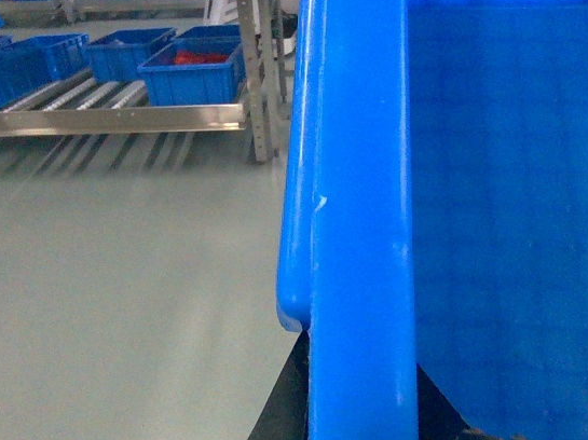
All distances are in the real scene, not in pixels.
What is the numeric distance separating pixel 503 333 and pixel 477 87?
0.134 meters

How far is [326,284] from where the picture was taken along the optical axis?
2.53 inches

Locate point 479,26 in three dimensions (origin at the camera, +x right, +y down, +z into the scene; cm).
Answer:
(10.3, -10.8, 24.4)

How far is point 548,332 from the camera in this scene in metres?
0.208

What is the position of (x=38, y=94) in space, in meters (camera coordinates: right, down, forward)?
(-1.127, -0.554, 1.947)

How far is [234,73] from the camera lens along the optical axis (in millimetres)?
1728

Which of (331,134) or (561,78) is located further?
(561,78)

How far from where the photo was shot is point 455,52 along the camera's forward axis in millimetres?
241

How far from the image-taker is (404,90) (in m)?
0.073

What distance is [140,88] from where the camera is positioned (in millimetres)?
1966

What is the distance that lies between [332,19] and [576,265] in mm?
205

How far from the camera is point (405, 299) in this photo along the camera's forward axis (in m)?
0.063

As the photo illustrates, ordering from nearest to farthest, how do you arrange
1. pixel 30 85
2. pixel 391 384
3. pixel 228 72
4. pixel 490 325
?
1. pixel 391 384
2. pixel 490 325
3. pixel 228 72
4. pixel 30 85

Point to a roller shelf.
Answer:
(96, 117)

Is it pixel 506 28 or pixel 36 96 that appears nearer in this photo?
pixel 506 28

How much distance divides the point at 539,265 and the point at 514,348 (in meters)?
0.046

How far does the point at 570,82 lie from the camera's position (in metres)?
0.245

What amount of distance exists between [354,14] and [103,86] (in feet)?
7.497
